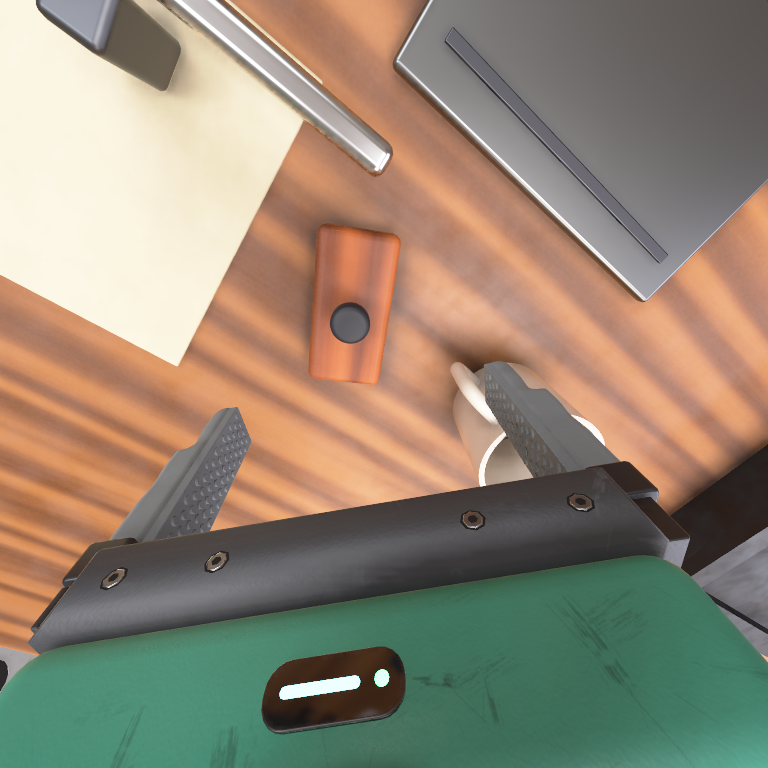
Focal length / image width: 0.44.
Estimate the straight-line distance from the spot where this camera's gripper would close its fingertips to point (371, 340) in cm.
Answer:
12.7

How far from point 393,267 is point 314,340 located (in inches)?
3.24

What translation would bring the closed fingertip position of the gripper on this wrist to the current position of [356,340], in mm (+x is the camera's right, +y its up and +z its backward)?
(-10, 40, -87)

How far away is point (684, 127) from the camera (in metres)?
0.240

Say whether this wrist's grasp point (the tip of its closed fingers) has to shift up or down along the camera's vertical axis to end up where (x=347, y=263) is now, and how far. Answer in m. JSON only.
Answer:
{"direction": "up", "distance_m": 0.095}

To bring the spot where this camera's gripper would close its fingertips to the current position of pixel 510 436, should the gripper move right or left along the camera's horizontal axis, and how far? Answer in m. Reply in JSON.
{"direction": "right", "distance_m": 0.057}

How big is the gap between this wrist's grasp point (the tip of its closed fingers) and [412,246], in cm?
16.4

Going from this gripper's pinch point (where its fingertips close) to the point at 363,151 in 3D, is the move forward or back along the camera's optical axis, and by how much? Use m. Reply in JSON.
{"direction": "forward", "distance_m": 0.025}

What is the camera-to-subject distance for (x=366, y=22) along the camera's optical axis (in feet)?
0.714

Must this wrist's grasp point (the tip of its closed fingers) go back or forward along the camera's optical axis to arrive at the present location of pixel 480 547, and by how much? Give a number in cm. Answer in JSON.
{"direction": "back", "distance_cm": 10.1}

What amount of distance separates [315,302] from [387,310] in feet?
0.179

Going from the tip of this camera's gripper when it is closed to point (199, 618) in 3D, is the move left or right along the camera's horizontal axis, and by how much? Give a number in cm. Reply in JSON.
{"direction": "left", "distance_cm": 2.2}

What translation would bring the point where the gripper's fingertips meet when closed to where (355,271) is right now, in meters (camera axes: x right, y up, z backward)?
(-0.011, 0.091, -0.095)

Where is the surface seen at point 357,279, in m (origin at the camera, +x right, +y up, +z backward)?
(-0.019, 0.076, -0.262)

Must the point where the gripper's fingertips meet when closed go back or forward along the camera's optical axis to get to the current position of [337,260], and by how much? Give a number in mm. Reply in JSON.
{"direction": "forward", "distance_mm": 91}

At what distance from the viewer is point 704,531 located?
0.387 meters

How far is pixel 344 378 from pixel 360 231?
11.3 cm

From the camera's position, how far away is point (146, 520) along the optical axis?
0.334ft

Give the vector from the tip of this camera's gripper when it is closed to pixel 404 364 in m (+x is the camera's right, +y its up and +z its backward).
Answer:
(0.028, 0.027, -0.156)

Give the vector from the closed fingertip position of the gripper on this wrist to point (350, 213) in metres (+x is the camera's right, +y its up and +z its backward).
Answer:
(-0.015, 0.135, -0.100)
